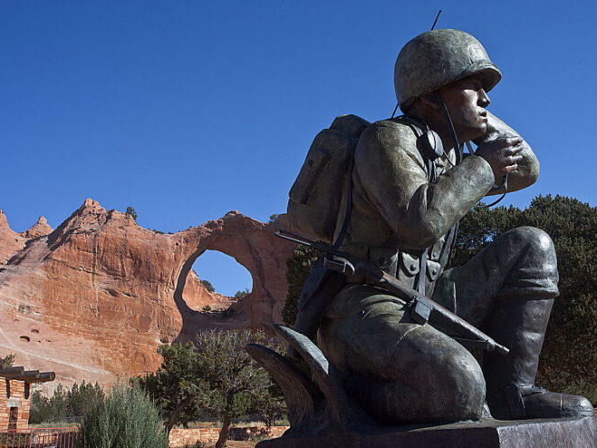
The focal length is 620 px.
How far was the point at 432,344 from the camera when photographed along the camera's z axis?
2095mm

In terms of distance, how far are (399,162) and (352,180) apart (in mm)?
286

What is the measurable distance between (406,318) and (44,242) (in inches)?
1774

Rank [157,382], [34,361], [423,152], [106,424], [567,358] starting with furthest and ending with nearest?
[34,361], [157,382], [567,358], [106,424], [423,152]

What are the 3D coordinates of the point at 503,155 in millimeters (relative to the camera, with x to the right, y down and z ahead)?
(886, -296, 2664)

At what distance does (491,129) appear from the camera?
297cm

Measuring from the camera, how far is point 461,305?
8.55 ft

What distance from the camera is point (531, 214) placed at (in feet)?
67.1

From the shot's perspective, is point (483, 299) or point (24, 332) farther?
point (24, 332)

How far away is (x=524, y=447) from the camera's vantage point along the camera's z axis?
188 cm

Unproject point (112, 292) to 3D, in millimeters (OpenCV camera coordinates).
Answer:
(-12254, 4515, 41167)

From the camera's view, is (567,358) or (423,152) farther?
(567,358)

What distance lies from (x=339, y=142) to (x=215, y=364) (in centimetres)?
2167

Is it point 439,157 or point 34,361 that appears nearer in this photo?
point 439,157

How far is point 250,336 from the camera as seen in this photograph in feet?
88.1

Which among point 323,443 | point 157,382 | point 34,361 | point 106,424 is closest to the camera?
point 323,443

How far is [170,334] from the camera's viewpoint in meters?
41.1

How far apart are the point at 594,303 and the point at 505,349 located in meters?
17.0

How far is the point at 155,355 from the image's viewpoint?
39.8 meters

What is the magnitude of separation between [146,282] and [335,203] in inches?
1605

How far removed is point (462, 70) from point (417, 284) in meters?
0.94

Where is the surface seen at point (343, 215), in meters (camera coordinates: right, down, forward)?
(0.20, -0.04, 2.71)

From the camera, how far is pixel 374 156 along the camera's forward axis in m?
2.51
